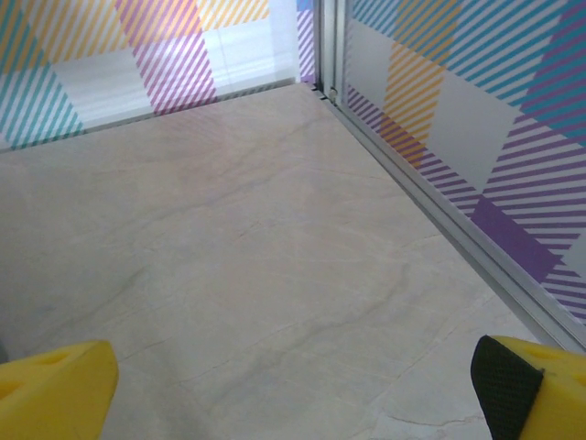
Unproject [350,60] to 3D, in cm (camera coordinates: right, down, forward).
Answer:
(8.4, -22.0, 49.1)

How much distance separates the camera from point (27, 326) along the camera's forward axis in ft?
0.855

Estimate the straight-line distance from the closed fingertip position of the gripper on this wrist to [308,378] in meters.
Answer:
0.145

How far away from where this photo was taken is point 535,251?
30.4 cm

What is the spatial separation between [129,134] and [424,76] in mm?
342

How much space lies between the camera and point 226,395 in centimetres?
21.9

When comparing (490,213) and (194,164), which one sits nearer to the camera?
(490,213)

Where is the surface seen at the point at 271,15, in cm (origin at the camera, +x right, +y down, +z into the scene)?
(-2.2, -26.3, 45.7)

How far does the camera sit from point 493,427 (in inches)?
3.36

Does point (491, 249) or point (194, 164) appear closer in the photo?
point (491, 249)

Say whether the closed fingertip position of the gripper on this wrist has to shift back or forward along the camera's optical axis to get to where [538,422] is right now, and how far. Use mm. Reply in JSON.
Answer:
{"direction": "back", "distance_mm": 22}

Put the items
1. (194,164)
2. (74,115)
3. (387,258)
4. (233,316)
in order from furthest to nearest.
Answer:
(74,115) → (194,164) → (387,258) → (233,316)

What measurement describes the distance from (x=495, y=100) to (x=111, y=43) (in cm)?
40.6

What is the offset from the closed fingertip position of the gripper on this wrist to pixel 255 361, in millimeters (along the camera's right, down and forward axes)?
(-23, 56, 140)

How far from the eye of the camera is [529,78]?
26.5 centimetres

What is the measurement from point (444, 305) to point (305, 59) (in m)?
0.401

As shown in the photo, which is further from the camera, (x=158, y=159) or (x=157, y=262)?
(x=158, y=159)

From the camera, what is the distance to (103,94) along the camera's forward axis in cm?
44.1

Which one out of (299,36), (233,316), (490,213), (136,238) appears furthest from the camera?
(299,36)

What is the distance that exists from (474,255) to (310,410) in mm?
195

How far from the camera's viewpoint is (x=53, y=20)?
0.376 m

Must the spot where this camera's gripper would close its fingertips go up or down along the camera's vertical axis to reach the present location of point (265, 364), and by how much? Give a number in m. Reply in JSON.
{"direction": "down", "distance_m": 0.057}

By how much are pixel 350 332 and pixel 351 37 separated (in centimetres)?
39.3

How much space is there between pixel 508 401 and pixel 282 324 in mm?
181

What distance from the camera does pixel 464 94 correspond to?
327 millimetres

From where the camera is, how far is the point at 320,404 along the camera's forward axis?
0.695 ft

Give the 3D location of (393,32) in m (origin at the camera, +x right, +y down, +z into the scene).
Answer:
(0.115, -0.207, 0.392)
